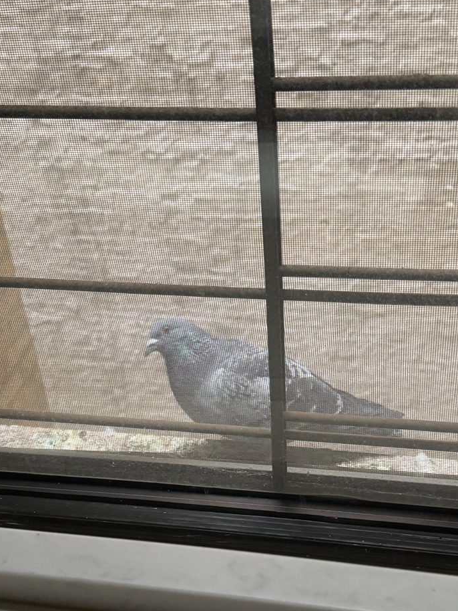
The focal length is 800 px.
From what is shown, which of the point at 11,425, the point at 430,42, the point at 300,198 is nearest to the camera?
the point at 430,42

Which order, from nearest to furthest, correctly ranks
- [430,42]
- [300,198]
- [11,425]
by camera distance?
[430,42], [300,198], [11,425]

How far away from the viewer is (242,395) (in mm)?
877

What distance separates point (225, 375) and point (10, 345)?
0.80 ft

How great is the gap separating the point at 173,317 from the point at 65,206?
16cm

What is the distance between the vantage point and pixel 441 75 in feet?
2.15

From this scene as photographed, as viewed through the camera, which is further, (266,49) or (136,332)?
(136,332)

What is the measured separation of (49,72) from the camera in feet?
2.39

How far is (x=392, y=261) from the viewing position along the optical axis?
764 mm

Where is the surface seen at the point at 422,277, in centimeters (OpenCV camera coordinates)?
(18, -3, 76)

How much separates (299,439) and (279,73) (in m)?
0.40

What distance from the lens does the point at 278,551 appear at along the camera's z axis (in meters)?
0.80

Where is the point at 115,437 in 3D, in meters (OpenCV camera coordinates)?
(-0.13, 0.15, 0.92)

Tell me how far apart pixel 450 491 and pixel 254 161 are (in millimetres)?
380

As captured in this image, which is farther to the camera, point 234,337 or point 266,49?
point 234,337

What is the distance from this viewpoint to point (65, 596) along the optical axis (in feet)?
1.52

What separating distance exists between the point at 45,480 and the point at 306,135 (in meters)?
0.47

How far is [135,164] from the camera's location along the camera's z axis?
762 mm

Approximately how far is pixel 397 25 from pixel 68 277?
0.41 meters

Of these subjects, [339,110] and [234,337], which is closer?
[339,110]

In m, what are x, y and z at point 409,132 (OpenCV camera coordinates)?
(0.15, -0.15, 0.70)

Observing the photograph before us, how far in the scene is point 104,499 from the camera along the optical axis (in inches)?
33.7

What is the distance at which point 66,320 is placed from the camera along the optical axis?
875 millimetres
